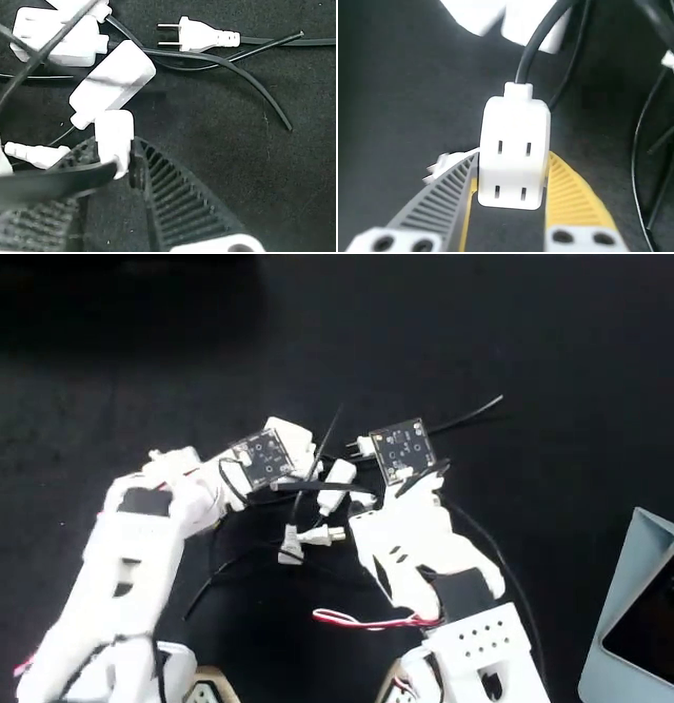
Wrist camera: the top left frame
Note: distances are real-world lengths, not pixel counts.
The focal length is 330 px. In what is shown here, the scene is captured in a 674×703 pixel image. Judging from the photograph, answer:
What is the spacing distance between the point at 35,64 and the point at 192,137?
102mm

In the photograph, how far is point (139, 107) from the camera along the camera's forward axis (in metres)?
0.201

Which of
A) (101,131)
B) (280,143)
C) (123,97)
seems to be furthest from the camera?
(280,143)

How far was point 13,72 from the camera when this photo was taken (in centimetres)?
20.0

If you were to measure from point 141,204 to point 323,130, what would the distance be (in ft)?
0.381

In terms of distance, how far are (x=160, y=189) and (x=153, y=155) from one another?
18 mm

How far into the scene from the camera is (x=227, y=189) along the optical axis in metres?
0.195

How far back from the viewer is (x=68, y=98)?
19.9 centimetres

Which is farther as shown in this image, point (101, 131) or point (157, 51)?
point (157, 51)

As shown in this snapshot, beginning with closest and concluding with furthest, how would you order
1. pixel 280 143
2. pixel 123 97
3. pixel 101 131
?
pixel 101 131 < pixel 123 97 < pixel 280 143

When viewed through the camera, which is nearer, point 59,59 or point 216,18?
point 59,59

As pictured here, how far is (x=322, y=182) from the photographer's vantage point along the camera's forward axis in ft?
0.655

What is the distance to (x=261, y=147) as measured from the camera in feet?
0.660

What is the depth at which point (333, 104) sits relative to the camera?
0.210 m

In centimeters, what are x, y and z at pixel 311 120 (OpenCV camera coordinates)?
(8.5, -0.3, 20.7)

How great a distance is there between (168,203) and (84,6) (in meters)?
0.144

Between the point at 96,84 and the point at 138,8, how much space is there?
0.070 meters

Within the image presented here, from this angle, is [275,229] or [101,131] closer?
[101,131]

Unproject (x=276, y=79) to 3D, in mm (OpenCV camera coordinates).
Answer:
(67, -29, 210)

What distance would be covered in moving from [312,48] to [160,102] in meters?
0.103

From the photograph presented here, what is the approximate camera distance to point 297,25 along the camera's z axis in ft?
0.718

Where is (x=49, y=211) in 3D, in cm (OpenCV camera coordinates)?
(-3.2, 2.3, 8.9)

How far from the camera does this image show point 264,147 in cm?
20.1
